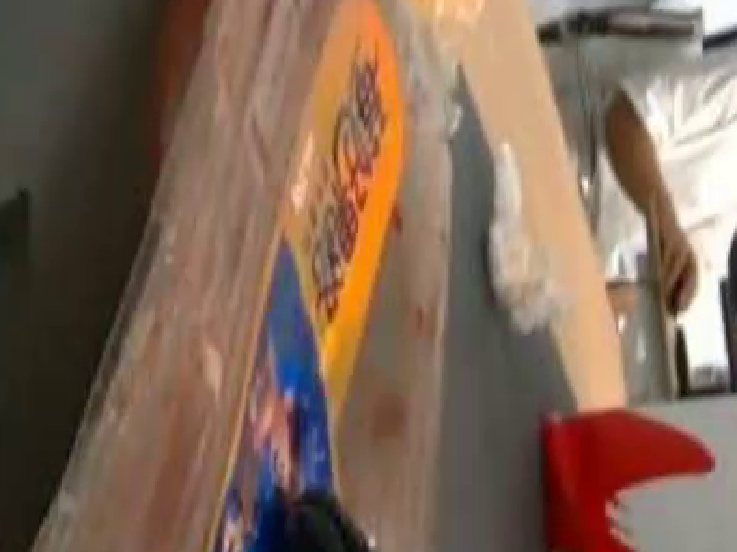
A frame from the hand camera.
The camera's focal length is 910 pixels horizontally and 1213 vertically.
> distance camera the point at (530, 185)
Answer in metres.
0.596 metres
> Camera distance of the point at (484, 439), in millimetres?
372 millimetres
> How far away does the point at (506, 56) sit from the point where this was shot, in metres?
0.585 metres
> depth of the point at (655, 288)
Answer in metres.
1.823 metres
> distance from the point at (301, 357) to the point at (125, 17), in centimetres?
6.2 centimetres
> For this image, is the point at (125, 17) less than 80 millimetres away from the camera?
No
